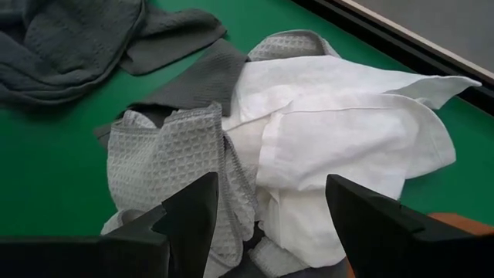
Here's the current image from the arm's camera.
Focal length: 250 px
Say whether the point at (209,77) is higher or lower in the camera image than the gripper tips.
Higher.
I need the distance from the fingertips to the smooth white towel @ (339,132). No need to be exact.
11 centimetres.
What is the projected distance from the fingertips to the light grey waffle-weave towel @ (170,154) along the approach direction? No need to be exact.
8 centimetres.
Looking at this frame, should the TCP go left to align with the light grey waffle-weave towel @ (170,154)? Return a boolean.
True
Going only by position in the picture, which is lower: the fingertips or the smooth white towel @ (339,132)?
The fingertips.
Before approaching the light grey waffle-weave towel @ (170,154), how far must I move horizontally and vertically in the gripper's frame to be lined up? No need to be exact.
Left: 7 centimetres, down: 2 centimetres.
